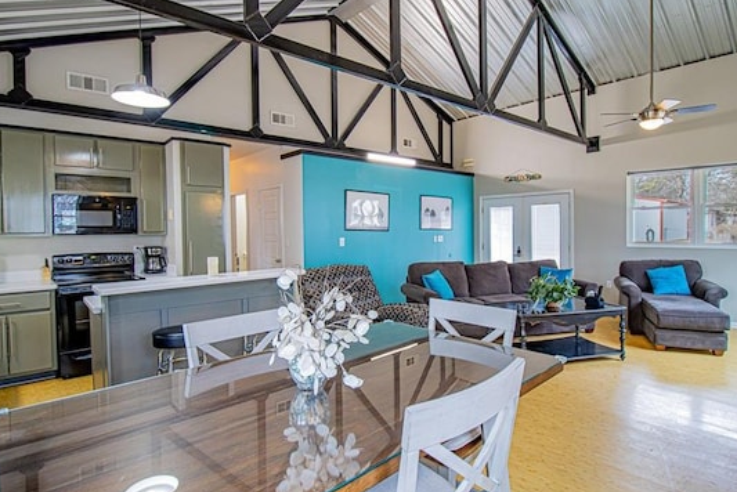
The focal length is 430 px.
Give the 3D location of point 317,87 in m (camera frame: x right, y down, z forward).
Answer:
(-0.74, -2.31, 6.21)

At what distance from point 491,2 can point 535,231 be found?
147 inches

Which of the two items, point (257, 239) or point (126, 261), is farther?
point (257, 239)

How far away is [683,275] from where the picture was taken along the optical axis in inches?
214

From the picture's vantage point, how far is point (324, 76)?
20.7 feet

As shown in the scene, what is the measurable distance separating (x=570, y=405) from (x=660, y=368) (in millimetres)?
1514

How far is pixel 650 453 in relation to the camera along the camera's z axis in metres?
2.49

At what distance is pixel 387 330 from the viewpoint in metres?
2.55

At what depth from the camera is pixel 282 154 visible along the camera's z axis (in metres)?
6.18

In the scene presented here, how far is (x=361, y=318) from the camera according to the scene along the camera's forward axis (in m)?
1.55

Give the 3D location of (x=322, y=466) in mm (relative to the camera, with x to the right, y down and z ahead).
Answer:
(-116, 565, 1099)

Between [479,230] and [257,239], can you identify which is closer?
[257,239]

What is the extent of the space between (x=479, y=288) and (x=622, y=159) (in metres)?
3.08

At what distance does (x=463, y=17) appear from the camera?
5.72 meters

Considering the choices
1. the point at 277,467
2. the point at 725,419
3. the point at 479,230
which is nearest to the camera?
the point at 277,467

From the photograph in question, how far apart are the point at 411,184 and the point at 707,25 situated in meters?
4.31

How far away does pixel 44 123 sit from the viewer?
4.40 metres

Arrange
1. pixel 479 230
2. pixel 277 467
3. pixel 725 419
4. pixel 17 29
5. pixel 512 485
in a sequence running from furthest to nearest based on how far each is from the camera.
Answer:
1. pixel 479 230
2. pixel 17 29
3. pixel 725 419
4. pixel 512 485
5. pixel 277 467

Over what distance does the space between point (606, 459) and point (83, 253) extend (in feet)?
17.5

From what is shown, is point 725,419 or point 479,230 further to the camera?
point 479,230

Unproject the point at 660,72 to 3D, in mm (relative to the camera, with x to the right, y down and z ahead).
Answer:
(4135, -2458, 5952)

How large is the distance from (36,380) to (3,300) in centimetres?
81

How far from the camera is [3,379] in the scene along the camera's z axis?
3.84 metres
